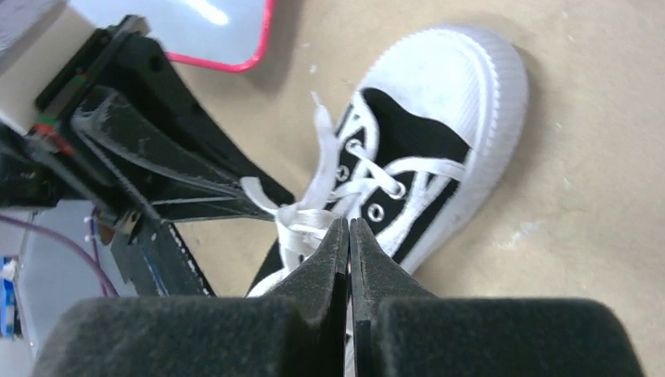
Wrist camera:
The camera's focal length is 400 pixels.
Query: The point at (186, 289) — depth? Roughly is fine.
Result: Maybe 42 centimetres.
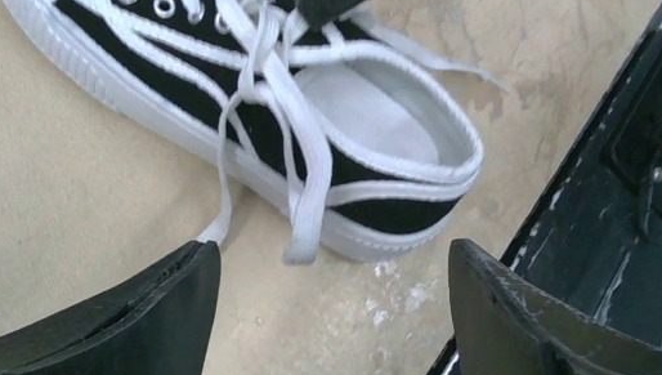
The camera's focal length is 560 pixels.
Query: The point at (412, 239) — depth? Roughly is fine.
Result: Maybe 25 centimetres.
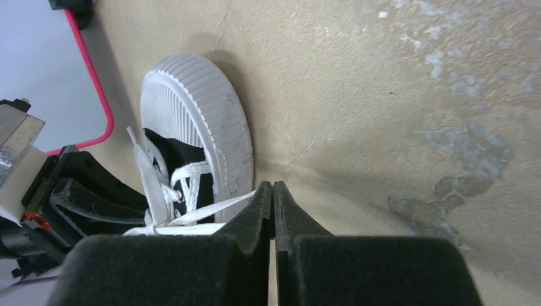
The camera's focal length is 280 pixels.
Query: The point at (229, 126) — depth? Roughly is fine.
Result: Maybe 16 centimetres.
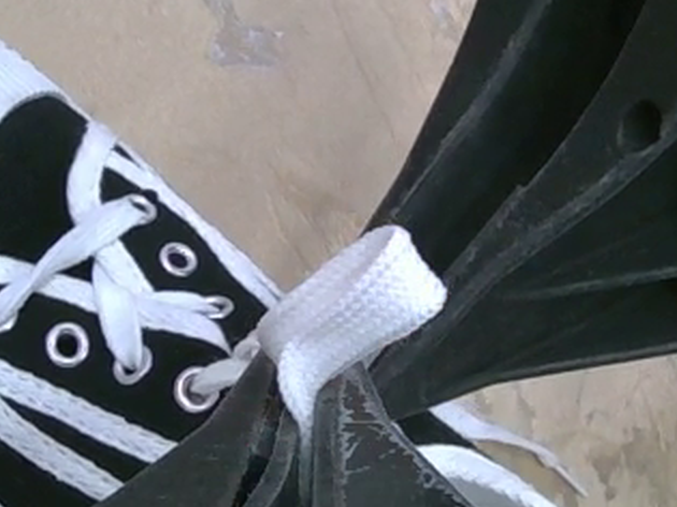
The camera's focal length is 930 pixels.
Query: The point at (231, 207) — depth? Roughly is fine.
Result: Maybe 29 centimetres.
